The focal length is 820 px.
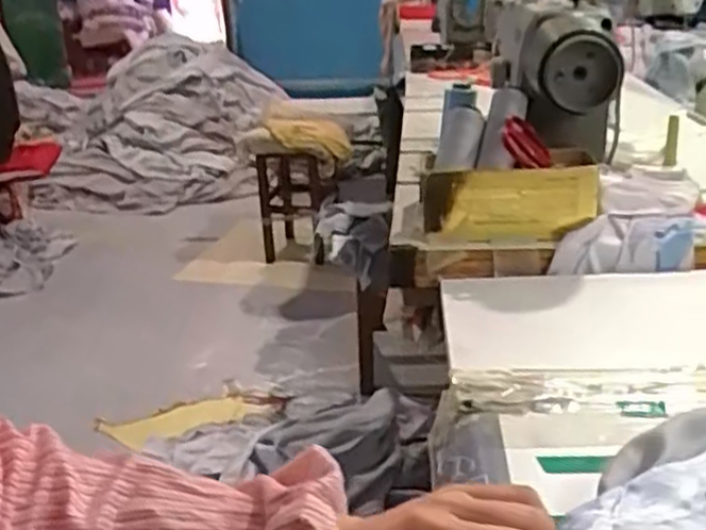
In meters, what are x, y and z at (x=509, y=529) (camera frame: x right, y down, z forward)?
(0.063, 0.106, 0.329)

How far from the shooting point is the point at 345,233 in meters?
2.102

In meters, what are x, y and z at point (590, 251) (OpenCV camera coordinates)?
(0.242, -0.014, 0.829)

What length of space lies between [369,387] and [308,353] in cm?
42.0

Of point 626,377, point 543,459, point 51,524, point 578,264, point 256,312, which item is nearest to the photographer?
point 51,524

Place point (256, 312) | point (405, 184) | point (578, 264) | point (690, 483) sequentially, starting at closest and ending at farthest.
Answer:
point (690, 483) → point (578, 264) → point (405, 184) → point (256, 312)

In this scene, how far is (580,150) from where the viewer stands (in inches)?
36.00

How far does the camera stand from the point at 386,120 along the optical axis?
9.373 ft

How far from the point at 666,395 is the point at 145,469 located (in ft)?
1.221

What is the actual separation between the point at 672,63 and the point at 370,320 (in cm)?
105.1

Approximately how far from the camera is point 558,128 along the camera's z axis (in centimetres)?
93.5

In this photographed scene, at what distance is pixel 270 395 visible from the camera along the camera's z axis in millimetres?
2232

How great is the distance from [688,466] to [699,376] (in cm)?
16.5

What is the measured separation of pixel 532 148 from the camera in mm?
868

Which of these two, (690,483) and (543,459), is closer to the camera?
(690,483)

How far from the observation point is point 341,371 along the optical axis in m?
2.326

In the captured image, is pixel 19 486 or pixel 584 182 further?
pixel 584 182

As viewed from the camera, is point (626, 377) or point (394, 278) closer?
point (626, 377)

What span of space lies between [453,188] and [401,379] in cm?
154.2

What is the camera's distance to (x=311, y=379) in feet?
7.667

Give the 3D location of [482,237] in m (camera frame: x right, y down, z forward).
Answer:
(0.140, -0.029, 0.884)

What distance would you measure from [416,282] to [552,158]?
0.192 meters

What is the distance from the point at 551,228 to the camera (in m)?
0.870
